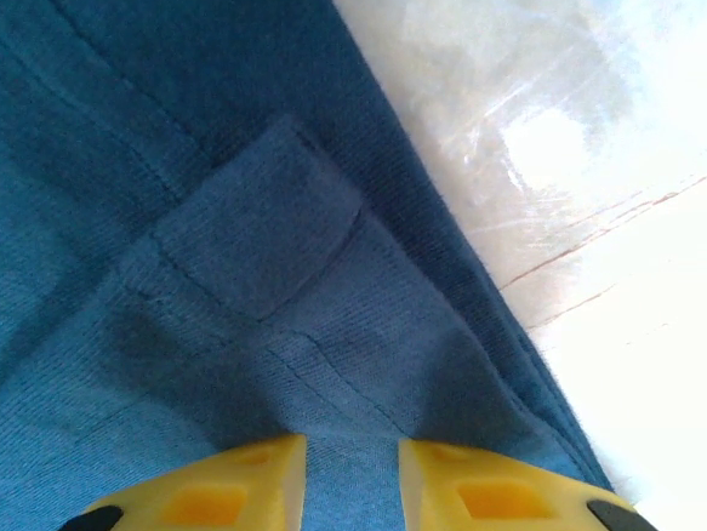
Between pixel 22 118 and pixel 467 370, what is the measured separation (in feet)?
0.21

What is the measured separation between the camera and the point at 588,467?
0.314 ft

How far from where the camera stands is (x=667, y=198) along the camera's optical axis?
0.06 m

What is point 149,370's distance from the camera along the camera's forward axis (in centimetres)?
6.5

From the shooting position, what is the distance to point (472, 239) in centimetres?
6.5

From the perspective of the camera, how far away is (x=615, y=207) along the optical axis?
6.3 centimetres

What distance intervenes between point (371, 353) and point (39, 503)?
0.07 metres

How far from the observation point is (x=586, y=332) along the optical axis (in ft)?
0.26

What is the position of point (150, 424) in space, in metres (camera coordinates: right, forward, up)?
(-0.032, 0.073, -0.025)

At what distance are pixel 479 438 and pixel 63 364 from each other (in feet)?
0.21

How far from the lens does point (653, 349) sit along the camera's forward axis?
3.25 inches

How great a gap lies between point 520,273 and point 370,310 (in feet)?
0.08

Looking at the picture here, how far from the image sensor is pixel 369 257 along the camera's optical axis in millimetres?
58

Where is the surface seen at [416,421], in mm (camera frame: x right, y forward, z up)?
(10, 78, -26)

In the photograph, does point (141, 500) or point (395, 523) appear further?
point (395, 523)

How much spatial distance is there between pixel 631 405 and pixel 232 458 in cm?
7.6

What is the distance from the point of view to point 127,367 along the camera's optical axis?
6.4 cm

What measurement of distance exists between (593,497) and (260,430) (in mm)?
50

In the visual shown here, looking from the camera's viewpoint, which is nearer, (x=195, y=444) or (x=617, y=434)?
(x=195, y=444)

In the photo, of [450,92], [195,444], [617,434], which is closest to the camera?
[450,92]

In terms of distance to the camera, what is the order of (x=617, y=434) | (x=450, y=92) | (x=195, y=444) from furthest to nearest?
(x=617, y=434) → (x=195, y=444) → (x=450, y=92)

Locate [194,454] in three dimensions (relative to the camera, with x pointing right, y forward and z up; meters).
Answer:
(-0.027, 0.079, -0.032)
